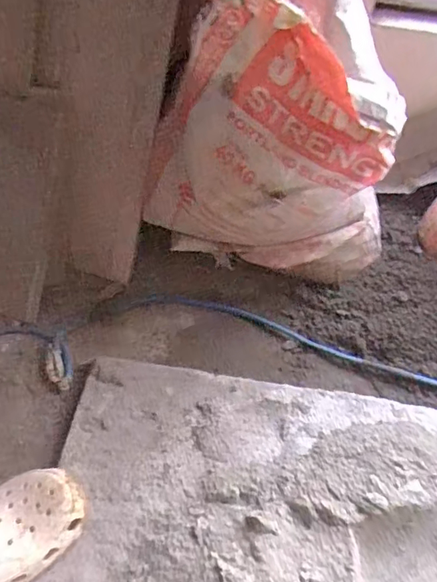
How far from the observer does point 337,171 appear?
63.6cm

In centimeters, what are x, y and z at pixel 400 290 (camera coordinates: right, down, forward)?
(29.6, -0.2, 81.6)

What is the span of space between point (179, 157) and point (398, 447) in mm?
485

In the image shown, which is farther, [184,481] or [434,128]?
[434,128]

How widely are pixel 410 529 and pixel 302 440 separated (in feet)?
0.537

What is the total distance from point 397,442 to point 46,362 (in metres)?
0.504

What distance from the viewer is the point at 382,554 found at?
611 mm

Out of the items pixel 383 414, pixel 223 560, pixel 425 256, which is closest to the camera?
pixel 223 560

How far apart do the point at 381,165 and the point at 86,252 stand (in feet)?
1.567

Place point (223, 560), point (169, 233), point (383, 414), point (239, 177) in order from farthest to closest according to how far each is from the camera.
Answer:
point (169, 233)
point (383, 414)
point (239, 177)
point (223, 560)

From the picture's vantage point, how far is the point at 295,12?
1.732 feet

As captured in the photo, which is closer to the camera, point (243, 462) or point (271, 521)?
point (271, 521)

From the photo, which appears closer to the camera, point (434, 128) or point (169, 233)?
point (169, 233)

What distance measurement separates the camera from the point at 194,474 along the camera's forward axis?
67.2 cm

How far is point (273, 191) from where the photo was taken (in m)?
0.650

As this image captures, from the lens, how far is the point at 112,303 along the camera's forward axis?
0.838 meters

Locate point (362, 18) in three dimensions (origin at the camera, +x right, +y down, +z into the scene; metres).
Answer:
(0.194, -0.367, 0.650)

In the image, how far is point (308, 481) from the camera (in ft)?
2.100

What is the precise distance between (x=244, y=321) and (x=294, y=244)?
15.2cm

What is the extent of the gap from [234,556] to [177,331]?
33.9 centimetres

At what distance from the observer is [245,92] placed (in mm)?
584

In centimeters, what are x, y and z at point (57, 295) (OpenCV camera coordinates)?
(-25.8, 0.7, 82.8)

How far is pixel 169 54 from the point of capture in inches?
27.97
